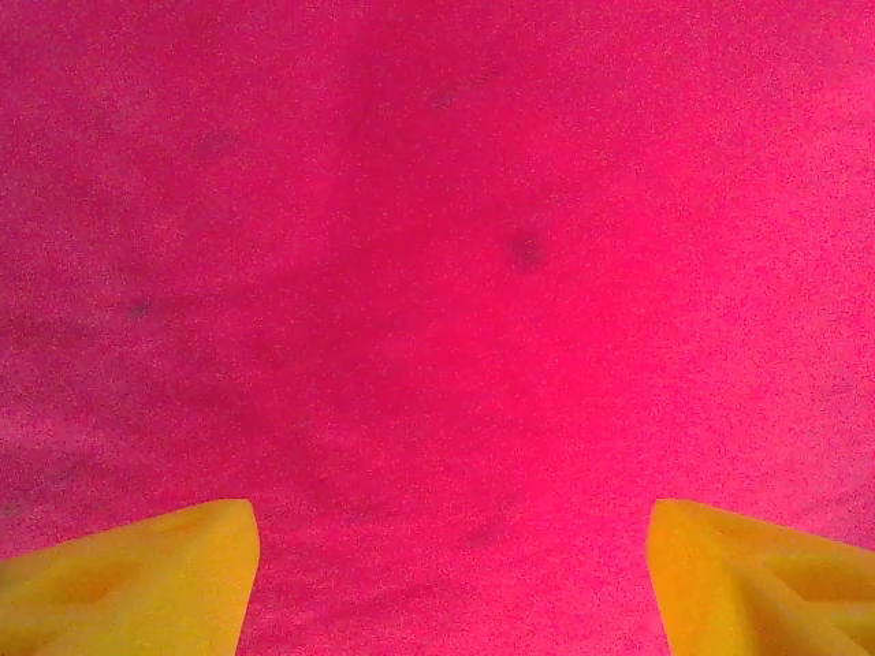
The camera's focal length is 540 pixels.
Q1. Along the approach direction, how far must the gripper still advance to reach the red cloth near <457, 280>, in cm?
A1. 5.7 centimeters.

